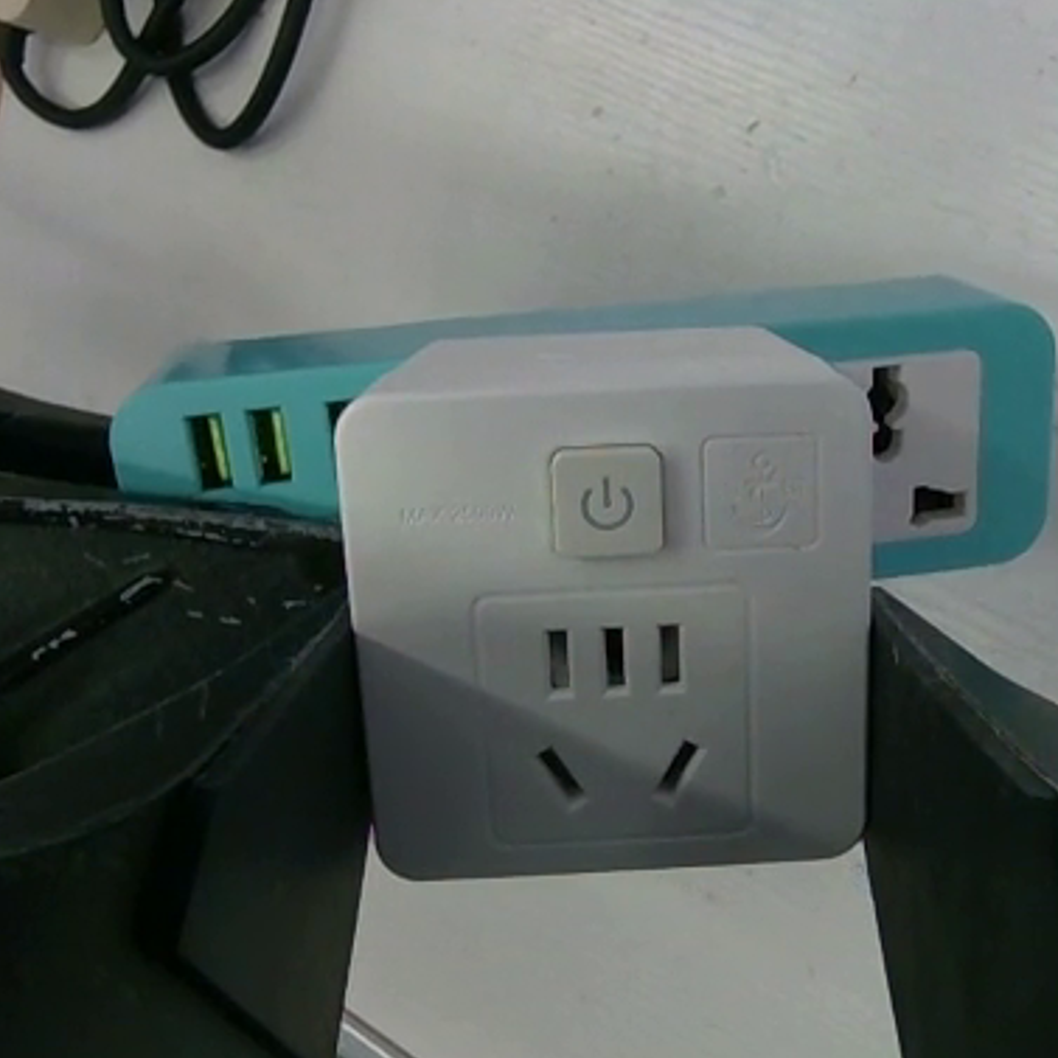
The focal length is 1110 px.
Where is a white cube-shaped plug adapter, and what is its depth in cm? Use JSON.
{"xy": [610, 531], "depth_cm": 11.8}
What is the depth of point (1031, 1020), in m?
0.08
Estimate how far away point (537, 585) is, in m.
0.12
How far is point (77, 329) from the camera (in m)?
0.38
